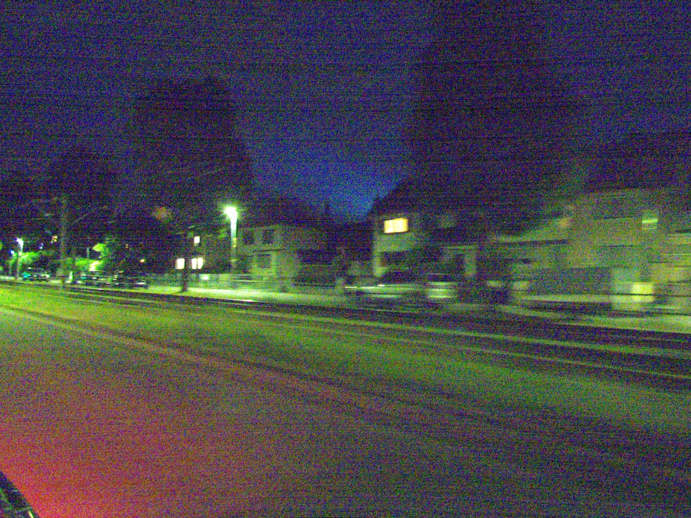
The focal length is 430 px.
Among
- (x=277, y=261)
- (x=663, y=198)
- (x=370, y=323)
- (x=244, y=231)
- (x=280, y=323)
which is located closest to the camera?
(x=370, y=323)

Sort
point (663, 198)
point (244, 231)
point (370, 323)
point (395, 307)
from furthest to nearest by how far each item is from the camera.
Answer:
point (244, 231) → point (663, 198) → point (395, 307) → point (370, 323)

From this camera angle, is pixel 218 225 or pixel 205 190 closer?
pixel 205 190

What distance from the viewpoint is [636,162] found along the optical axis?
24947mm

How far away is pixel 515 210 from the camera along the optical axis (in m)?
14.1

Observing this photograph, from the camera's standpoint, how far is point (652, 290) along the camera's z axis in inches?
437

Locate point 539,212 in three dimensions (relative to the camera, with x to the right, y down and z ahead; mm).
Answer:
(5988, -1399, 13566)

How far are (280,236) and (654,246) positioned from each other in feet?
106

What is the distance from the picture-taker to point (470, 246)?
3036cm

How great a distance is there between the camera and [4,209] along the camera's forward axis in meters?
49.9

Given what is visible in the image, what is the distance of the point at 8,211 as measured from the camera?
50379 millimetres

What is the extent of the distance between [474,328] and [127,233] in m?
49.1

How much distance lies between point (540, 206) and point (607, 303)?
10.8 feet

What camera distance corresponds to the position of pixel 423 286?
1598 cm

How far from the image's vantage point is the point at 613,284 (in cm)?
1235

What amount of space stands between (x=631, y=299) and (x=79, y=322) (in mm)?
14249

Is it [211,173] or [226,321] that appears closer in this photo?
[226,321]

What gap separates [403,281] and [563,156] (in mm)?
6781

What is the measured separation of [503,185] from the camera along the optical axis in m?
17.1

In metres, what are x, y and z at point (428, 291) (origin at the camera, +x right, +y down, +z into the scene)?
(3.04, 1.14, 15.89)

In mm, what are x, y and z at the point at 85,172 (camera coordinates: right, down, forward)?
(-23564, -7596, 38248)

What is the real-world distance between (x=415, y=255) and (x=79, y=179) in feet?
100

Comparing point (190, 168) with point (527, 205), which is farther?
point (190, 168)
